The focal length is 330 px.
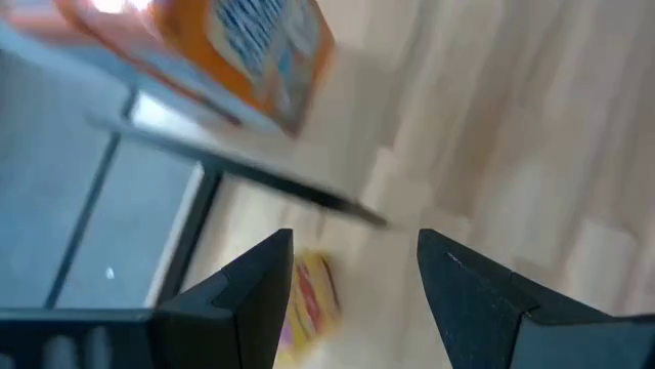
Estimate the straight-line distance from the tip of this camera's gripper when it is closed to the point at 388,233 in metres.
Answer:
0.229

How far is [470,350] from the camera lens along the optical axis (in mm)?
75

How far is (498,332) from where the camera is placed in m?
0.064

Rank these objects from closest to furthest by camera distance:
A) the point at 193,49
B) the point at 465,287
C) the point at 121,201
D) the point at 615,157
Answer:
the point at 465,287 → the point at 193,49 → the point at 615,157 → the point at 121,201

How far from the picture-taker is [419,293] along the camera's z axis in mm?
313

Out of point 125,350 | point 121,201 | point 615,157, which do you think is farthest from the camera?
point 121,201

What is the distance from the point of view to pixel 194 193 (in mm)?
397

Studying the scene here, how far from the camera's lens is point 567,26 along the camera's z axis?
31.1 centimetres

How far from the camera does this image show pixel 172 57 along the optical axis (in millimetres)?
128

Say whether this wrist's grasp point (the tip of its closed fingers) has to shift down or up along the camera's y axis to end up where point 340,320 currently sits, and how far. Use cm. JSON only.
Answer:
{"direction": "down", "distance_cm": 11.3}

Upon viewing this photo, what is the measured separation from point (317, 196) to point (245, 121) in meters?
0.085

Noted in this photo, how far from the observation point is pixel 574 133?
295 mm

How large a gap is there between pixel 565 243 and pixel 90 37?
351mm

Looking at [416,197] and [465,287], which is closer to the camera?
[465,287]

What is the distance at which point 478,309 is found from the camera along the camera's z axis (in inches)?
2.80

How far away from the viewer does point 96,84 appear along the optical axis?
1.770 m

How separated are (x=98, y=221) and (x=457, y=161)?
1.800m

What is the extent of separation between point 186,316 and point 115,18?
118mm

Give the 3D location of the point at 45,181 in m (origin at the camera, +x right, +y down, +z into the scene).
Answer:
(-1.532, -0.030, 1.768)

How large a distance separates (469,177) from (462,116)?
2.46 inches

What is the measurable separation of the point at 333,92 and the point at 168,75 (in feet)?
0.322

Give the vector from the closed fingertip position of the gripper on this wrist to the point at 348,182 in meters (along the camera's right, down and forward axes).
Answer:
(0.001, -0.022, 0.090)

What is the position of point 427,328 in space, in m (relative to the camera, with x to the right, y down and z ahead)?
(0.091, 0.131, 0.306)

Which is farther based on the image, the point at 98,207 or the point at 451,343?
the point at 98,207

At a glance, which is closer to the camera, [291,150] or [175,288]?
[291,150]

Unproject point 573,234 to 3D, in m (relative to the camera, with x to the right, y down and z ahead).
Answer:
(0.210, 0.040, 0.283)

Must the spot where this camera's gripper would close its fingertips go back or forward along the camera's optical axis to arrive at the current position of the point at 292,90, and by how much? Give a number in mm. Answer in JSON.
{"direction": "forward", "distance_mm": 81}
